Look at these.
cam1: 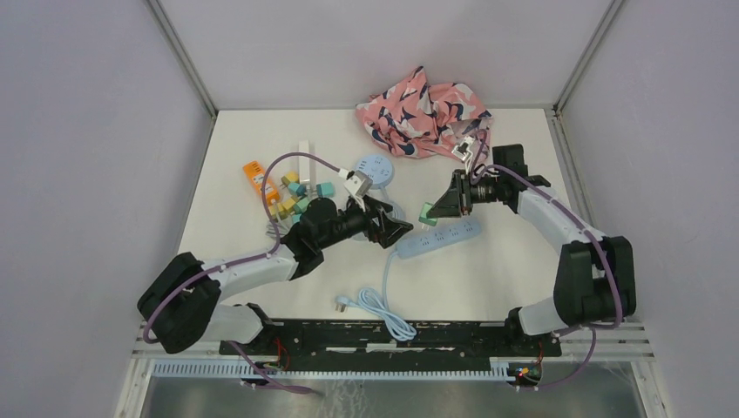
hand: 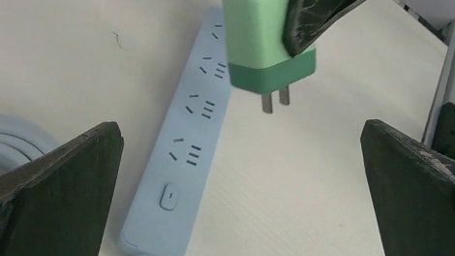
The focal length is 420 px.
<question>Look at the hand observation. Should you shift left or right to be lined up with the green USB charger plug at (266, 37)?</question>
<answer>I'd say right.</answer>
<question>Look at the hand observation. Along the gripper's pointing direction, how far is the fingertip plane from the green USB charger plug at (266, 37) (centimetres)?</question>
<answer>4.8 cm in the pointing direction.</answer>
